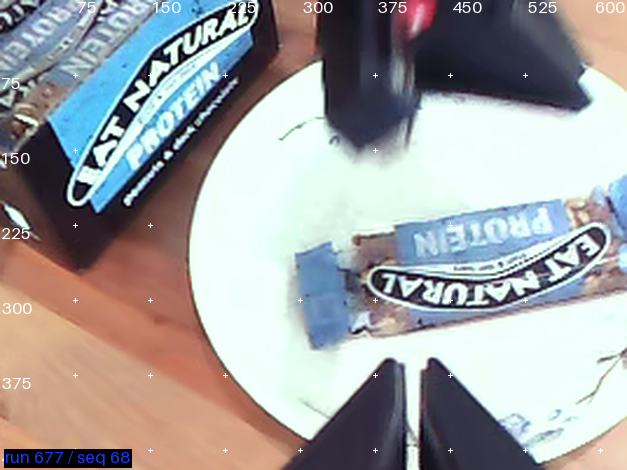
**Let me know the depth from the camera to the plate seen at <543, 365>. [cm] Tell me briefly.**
Around 39.5 cm.

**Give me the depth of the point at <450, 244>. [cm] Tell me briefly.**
About 40.6 cm from the camera.

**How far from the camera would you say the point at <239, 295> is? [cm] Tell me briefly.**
41.2 cm.

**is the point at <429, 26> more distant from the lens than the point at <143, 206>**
no

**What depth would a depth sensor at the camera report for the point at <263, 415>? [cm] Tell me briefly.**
The camera is 40.8 cm from the point at <263, 415>.

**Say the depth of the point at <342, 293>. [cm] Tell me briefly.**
That's 41.4 cm.

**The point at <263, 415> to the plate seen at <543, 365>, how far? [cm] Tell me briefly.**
10.8 cm

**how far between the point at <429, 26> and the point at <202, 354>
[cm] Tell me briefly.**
I'd say 19.7 cm.

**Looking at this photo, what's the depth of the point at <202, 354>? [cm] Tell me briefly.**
42.4 cm from the camera.

